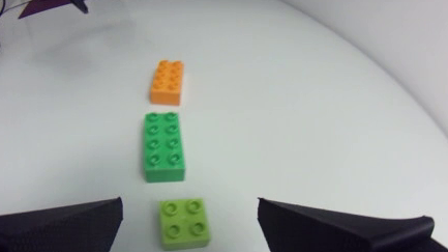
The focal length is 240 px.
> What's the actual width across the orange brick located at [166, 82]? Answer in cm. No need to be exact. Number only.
3
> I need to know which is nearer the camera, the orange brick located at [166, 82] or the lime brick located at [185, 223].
lime brick
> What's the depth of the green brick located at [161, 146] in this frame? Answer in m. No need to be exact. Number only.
0.19
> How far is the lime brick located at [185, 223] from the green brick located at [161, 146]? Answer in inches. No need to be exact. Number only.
3
